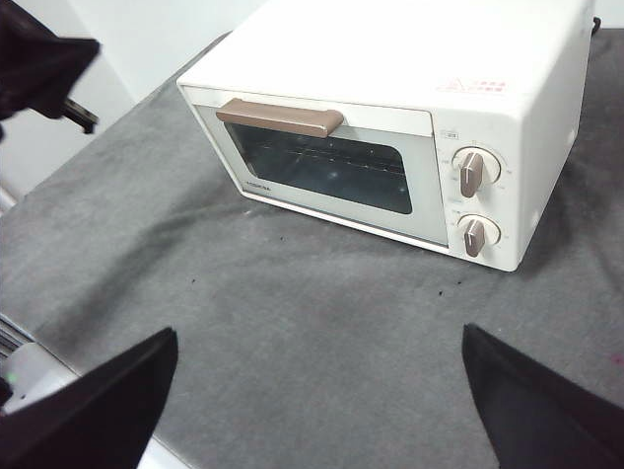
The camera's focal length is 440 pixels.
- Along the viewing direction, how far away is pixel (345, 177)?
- 52.7 centimeters
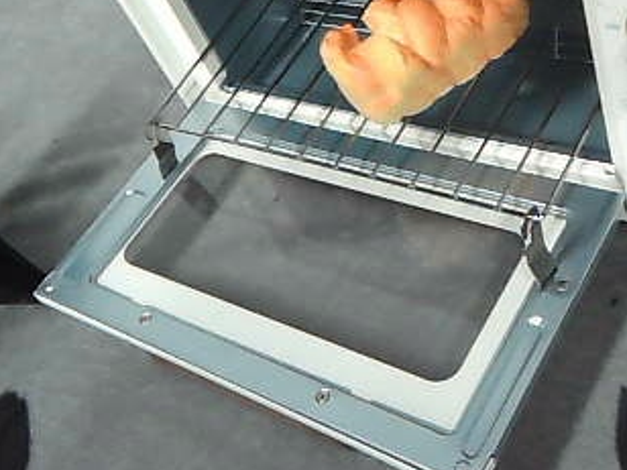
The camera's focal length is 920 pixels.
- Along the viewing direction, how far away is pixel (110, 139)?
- 66.8 centimeters
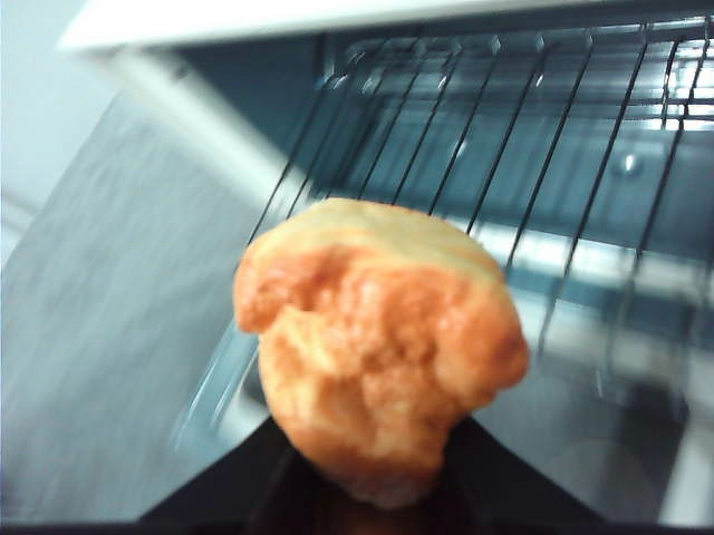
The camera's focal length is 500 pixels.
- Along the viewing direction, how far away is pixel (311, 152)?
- 33.7 centimeters
